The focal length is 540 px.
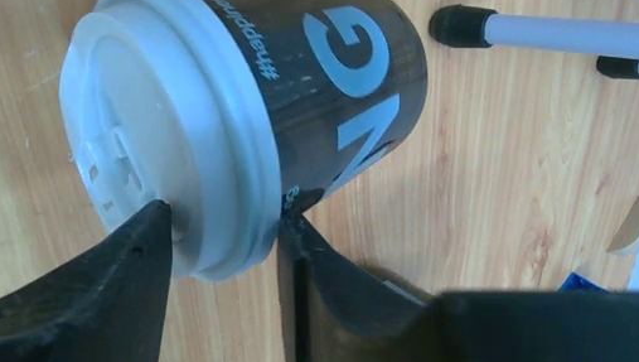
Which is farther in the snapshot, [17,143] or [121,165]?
[17,143]

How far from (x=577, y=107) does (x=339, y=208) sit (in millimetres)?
191

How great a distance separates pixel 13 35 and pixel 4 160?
4.3 cm

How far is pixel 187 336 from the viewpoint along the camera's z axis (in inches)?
9.97

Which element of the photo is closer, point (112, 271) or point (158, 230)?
point (112, 271)

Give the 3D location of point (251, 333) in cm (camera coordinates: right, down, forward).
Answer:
(-3.5, 7.8, 27.8)

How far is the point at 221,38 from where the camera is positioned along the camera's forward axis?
0.119 meters

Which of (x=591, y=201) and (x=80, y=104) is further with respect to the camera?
(x=591, y=201)

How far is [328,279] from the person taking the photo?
9.3 cm

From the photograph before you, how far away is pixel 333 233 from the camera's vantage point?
284 mm

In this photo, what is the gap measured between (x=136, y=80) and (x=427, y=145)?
20.2 cm

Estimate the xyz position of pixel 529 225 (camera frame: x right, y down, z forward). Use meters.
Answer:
(0.143, 0.030, 0.399)

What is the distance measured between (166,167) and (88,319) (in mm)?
60

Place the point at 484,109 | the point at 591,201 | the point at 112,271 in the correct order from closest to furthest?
the point at 112,271 → the point at 484,109 → the point at 591,201

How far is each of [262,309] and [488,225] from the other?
6.63 inches

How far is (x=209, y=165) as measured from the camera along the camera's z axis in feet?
0.392

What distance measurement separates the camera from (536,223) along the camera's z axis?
1.324ft

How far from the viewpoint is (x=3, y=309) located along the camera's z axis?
7.3cm

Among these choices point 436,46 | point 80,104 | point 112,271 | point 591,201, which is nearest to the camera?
point 112,271

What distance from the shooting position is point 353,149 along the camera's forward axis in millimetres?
154

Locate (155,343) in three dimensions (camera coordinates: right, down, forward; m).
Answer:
(-0.039, 0.039, 0.128)

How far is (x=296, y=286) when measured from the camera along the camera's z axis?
0.097 m

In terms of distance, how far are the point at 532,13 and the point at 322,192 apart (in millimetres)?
212
